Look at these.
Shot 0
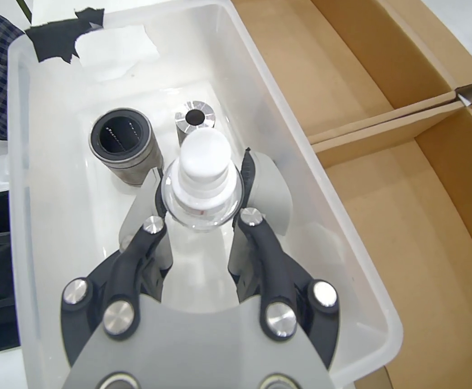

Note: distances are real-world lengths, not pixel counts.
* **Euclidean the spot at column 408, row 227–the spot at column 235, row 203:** 9.5 inches.
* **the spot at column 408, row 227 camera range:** 9.9 inches.
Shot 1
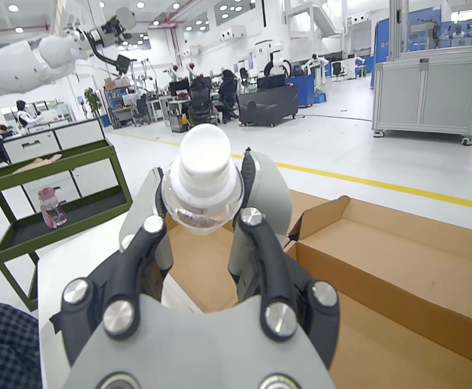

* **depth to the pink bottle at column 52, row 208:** 40.2 inches.
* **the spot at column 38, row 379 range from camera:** 20.2 inches.
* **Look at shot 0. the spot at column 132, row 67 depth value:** 8.0 inches.
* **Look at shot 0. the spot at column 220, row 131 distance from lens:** 9.8 inches.
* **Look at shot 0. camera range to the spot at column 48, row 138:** 6.8 inches.
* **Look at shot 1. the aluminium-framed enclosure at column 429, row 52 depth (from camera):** 73.5 inches.
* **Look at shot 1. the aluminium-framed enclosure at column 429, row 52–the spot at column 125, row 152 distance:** 161.3 inches.
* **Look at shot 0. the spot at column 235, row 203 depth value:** 4.1 inches.
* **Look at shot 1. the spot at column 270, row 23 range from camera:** 203.0 inches.
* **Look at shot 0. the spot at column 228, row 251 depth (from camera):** 8.7 inches.
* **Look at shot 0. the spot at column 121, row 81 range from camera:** 8.5 inches.
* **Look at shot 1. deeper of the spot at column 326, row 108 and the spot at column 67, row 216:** The spot at column 326, row 108.
